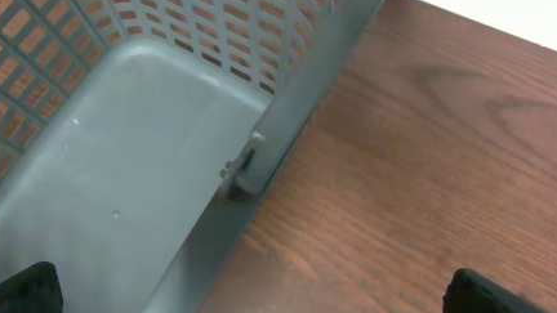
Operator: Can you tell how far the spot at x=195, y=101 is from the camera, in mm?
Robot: 450
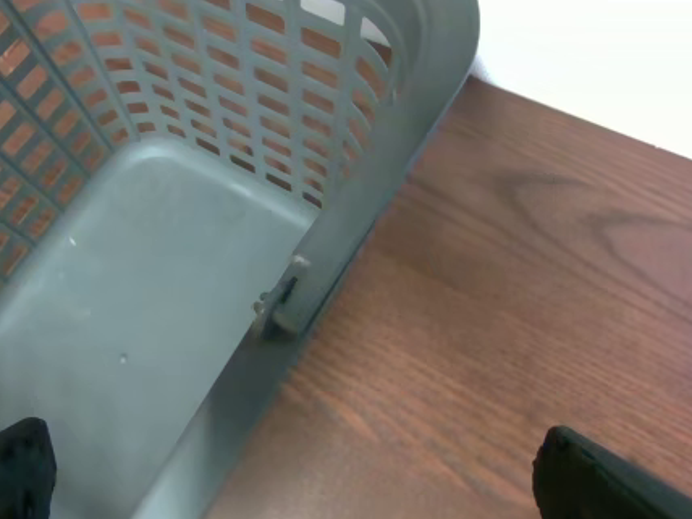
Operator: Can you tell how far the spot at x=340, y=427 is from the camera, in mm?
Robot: 411
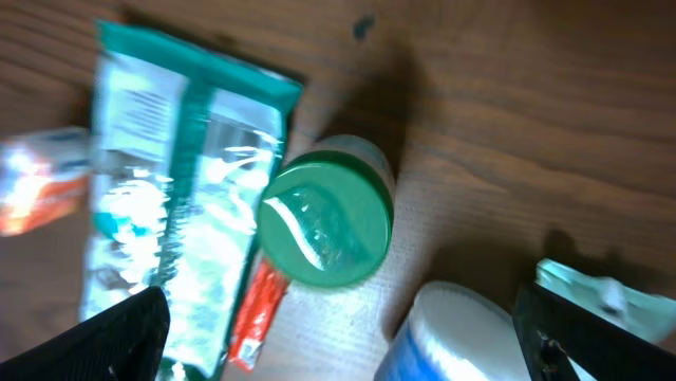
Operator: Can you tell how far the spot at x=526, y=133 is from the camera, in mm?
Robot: 209
